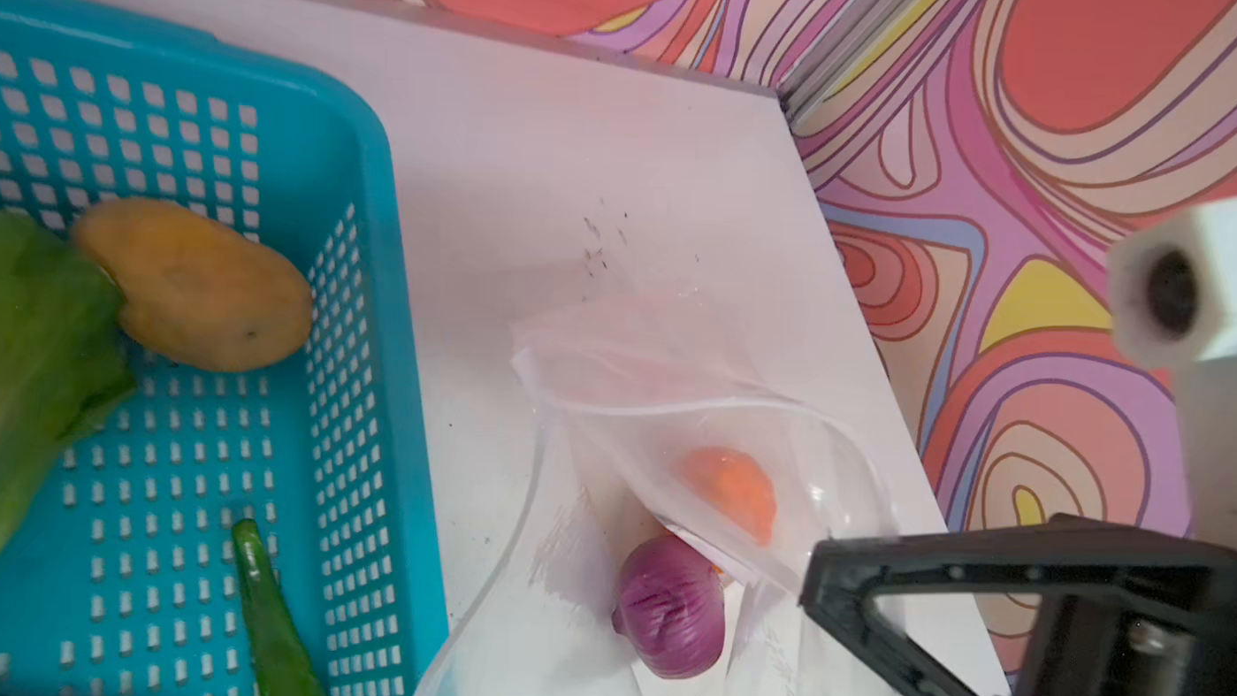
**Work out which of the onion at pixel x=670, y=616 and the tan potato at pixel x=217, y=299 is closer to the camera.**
The tan potato

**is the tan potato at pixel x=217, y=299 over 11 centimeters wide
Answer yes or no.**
No

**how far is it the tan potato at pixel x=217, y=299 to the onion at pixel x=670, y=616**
About 9.9 inches

